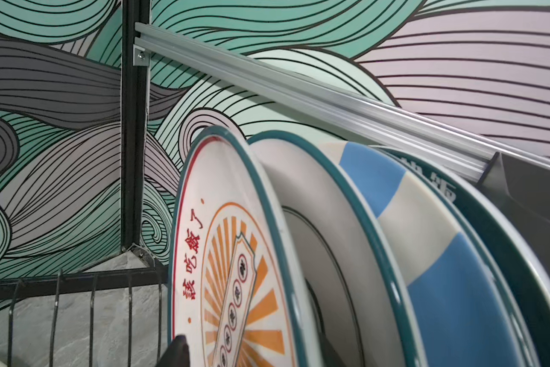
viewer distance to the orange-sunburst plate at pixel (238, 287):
11.5 cm
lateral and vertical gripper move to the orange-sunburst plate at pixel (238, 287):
left: 0.2 cm; up: 0.1 cm
